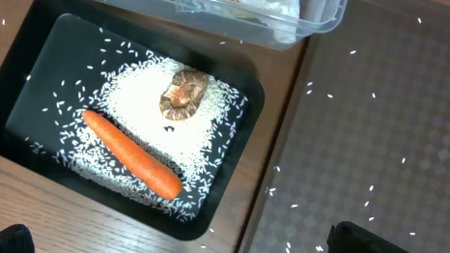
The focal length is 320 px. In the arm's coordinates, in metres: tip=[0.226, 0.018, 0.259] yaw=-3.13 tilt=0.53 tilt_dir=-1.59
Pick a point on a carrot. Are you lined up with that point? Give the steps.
Carrot: pixel (146, 167)
Where the gripper would land: (177, 177)
Offset right in the image: about -0.033 m
Offset up in the image: about 0.010 m
Image right, in the arm's axes = (cos(yaw), sin(yaw)) = (cos(-3.13), sin(-3.13)) = (-1.000, -0.012)
Image up, in the arm's axes = (-sin(yaw), cos(yaw)) = (0.012, -1.000)
Move = offset right * image right + offset up * image up = -0.033 * (-1.000, -0.012) + 0.010 * (0.012, -1.000) = (0.033, -0.010) m
Goal = tip + move = (0.226, 0.018) + (0.033, -0.010) = (0.259, 0.008) m
Length of the move = sqrt(0.033^2 + (-0.010)^2) = 0.034 m
Lined up (within 0.02 m)? 0.034 >= 0.02, so no
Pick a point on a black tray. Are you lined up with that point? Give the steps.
Black tray: pixel (56, 4)
Where the gripper would land: (177, 177)
Offset right in the image: about -0.142 m
Offset up in the image: about 0.198 m
Image right, in the arm's axes = (cos(yaw), sin(yaw)) = (cos(-3.13), sin(-3.13)) = (-1.000, -0.012)
Image up, in the arm's axes = (-sin(yaw), cos(yaw)) = (0.012, -1.000)
Move = offset right * image right + offset up * image up = -0.142 * (-1.000, -0.012) + 0.198 * (0.012, -1.000) = (0.144, -0.196) m
Goal = tip + move = (0.226, 0.018) + (0.144, -0.196) = (0.370, -0.178) m
Length of the move = sqrt(0.144^2 + (-0.196)^2) = 0.243 m
Lined up (within 0.02 m)? 0.243 >= 0.02, so no
